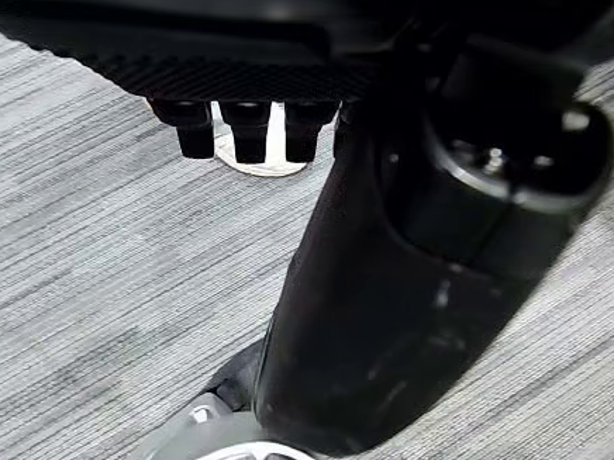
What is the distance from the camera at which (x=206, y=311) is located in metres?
0.621

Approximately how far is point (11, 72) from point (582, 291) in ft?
3.260

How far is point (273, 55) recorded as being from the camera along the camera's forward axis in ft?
0.164

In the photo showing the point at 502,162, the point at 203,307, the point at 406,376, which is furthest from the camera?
the point at 203,307

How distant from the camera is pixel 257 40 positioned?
0.158 ft

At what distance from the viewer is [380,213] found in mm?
62

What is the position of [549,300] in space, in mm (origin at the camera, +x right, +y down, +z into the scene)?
(360, 104, 669)

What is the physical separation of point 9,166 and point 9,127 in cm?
7.3

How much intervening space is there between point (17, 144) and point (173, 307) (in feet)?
1.255

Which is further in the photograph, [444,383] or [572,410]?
[572,410]

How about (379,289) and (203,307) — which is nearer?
(379,289)

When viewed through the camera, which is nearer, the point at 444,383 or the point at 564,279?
the point at 444,383

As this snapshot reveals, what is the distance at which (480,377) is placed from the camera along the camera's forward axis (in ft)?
2.091

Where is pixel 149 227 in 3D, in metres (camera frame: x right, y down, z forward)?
(-0.242, -0.005, 0.647)

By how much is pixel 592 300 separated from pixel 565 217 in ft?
2.421

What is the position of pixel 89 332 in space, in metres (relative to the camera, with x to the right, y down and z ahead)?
(-0.314, 0.148, 0.605)

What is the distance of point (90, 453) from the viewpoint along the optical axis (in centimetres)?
56.9

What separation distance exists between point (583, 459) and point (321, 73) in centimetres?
75.4

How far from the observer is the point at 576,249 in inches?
27.10

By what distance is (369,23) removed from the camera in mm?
48

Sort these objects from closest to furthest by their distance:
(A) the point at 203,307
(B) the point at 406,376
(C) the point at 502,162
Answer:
(C) the point at 502,162 → (B) the point at 406,376 → (A) the point at 203,307

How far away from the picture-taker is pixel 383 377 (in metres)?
0.076
